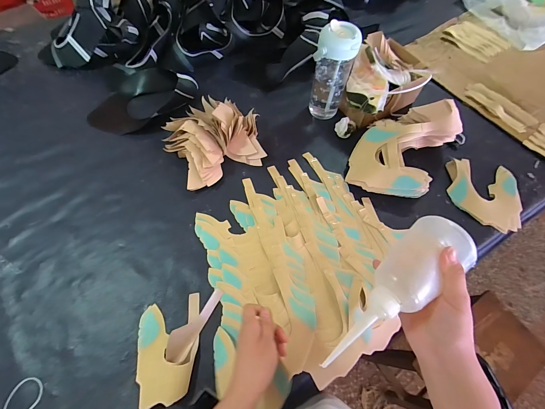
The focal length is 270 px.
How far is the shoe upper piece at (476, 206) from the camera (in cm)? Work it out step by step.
Endpoints: (448, 196), (520, 196)
Real size ≈ 16.8 cm
Apparent size = 520 − 448 = 72 px
Distance = focal length × real size ÷ apparent size = 270 × 16.8 ÷ 72 = 63.0 cm
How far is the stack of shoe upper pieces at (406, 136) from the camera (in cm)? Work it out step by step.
Endpoints: (346, 181), (453, 100)
Real size ≈ 30.9 cm
Apparent size = √((453 − 346)² + (181 − 100)²) = 134 px
Distance = focal length × real size ÷ apparent size = 270 × 30.9 ÷ 134 = 62.3 cm
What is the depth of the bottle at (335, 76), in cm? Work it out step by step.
Endpoints: (347, 21), (312, 116)
Real size ≈ 24.1 cm
Apparent size = √((347 − 312)² + (116 − 21)²) = 101 px
Distance = focal length × real size ÷ apparent size = 270 × 24.1 ÷ 101 = 64.4 cm
